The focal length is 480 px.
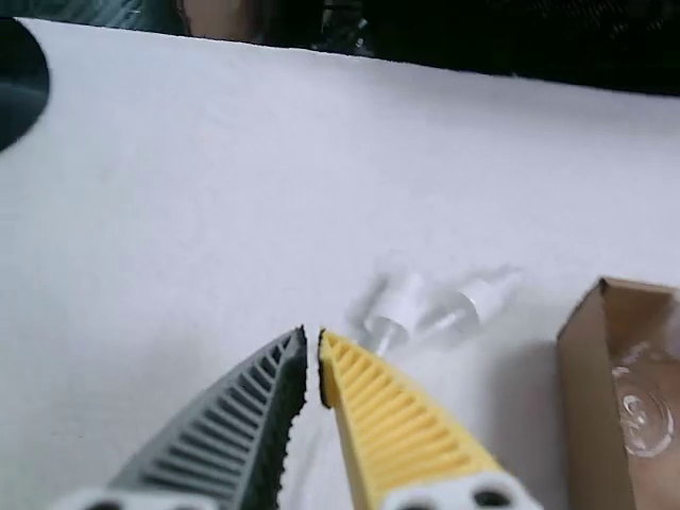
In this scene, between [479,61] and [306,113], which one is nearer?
[306,113]

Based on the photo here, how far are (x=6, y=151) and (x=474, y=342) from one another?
1.018ft

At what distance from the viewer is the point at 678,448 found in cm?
21.4

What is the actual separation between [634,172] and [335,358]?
0.31 metres

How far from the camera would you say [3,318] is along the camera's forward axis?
0.765ft

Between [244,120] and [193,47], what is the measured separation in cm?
10.5

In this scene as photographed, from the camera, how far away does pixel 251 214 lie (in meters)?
0.29

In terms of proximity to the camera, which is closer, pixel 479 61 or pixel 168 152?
pixel 168 152

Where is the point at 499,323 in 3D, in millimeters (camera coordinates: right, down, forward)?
(83, 35, 252)

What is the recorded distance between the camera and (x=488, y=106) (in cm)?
37.3

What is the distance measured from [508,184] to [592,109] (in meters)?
0.12

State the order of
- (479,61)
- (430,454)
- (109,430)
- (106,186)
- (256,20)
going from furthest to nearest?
(256,20), (479,61), (106,186), (109,430), (430,454)

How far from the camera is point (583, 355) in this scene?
0.657 feet

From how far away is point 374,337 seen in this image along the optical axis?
0.24 m

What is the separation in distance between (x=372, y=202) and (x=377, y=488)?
0.23 m

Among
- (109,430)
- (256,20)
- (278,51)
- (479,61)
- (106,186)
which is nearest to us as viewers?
(109,430)

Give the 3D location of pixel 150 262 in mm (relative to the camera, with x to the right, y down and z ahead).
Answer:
(-103, 4, 260)

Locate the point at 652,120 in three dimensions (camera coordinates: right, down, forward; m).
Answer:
(0.244, -0.106, 0.377)

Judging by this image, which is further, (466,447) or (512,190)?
(512,190)

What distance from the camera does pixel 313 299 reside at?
0.25 metres

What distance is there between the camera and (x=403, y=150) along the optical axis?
335 millimetres

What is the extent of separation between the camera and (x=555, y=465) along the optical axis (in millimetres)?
208

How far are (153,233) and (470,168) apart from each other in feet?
0.68
